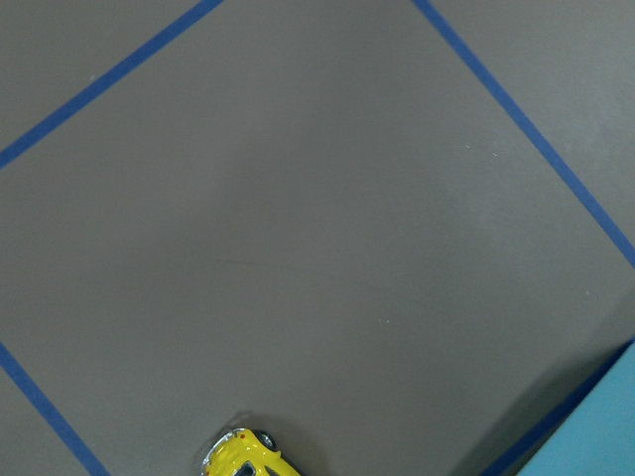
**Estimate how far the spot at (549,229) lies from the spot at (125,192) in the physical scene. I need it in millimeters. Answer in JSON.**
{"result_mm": 317}

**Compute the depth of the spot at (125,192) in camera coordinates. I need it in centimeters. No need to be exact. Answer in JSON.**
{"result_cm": 33}

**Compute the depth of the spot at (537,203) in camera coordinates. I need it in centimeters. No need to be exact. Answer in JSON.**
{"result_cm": 35}

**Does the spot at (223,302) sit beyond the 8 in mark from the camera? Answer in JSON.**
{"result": true}

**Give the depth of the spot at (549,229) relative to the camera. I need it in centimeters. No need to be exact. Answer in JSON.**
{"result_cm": 35}

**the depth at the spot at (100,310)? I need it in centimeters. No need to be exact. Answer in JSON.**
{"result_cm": 33}

